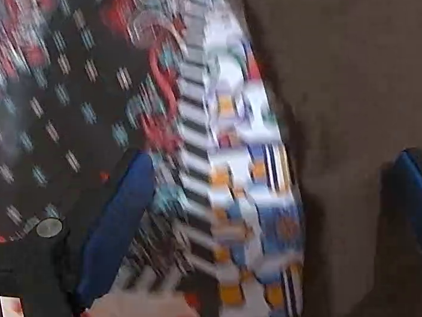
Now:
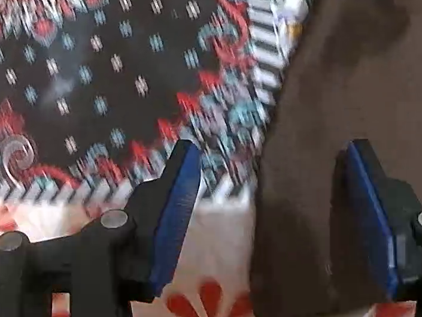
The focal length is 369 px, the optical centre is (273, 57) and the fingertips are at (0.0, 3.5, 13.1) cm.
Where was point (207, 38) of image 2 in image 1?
[135, 112]
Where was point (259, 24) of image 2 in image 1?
[188, 100]
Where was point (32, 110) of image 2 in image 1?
out of view
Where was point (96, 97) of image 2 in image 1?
[33, 167]
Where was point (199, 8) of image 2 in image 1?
[130, 77]
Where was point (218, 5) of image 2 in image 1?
[149, 75]
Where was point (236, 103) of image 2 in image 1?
[159, 190]
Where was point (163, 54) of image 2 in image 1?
[95, 126]
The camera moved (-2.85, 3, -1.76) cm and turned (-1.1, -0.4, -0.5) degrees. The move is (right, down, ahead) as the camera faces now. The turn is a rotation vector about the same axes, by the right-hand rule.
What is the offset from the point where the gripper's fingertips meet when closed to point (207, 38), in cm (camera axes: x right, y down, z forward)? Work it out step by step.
Match in image 1: (135, 112)
Lens distortion: too large to triangulate
Depth by eye ≈ 17.3 cm
Right of the camera = (x - centre x) × depth / focal length = (207 - 273) × 17.3 / 369 = -3.1 cm
Down from the camera = (y - centre y) × depth / focal length = (38 - 57) × 17.3 / 369 = -0.9 cm
From the fingertips = (right, down, depth) - fingertips = (-3.1, -0.9, 17.3) - (0.0, 3.5, 13.1) = (-3.1, -4.4, 4.2) cm
Between the fingers? no
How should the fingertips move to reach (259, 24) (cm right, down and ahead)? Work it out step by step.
Match in image 1: (188, 100)
Lens distortion: small
With the camera's turn undone = (188, 100) rotated by (1.1, 0.4, 0.5) degrees = (191, 92)
Parallax in x = 191 - 259 = -68 px
Pixels from centre = 191 - 273 = -82 px
Depth = (focal length × move right - pixels from centre × move ahead) / parallax = (369 × (-2.85) - (-82) × (-1.76)) / (-68) = (-1051.65 - 144.32) / (-68) = -1195.97 / (-68) = 17.6 cm
Right of the camera = (x - centre x) × depth / focal length = (259 - 273) × 17.6 / 369 = -0.7 cm
Down from the camera = (y - centre y) × depth / focal length = (24 - 57) × 17.6 / 369 = -1.6 cm
From the fingertips = (right, down, depth) - fingertips = (-0.7, -1.6, 17.6) - (0.0, 3.5, 13.1) = (-0.7, -5.1, 4.5) cm
Between the fingers? no
